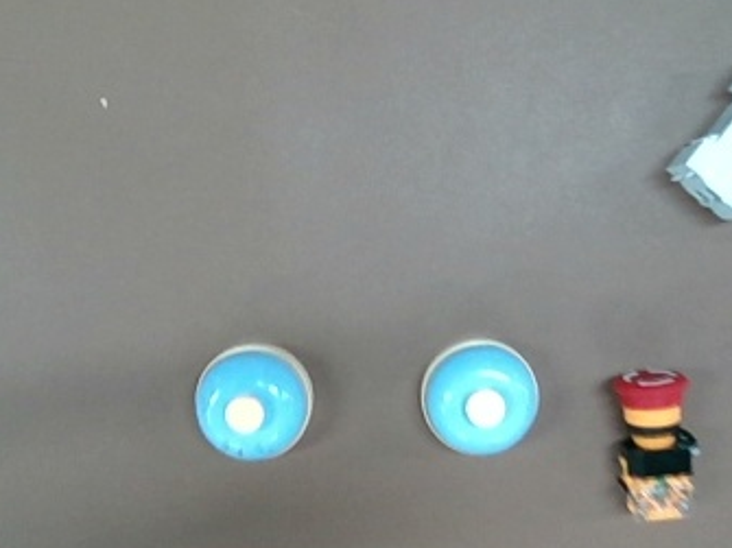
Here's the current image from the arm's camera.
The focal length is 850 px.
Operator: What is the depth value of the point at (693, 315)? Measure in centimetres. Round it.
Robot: 46 cm
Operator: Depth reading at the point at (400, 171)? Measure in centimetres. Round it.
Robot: 46 cm
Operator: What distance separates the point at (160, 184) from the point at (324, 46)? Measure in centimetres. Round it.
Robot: 11 cm
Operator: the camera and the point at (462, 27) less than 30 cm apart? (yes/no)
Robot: No
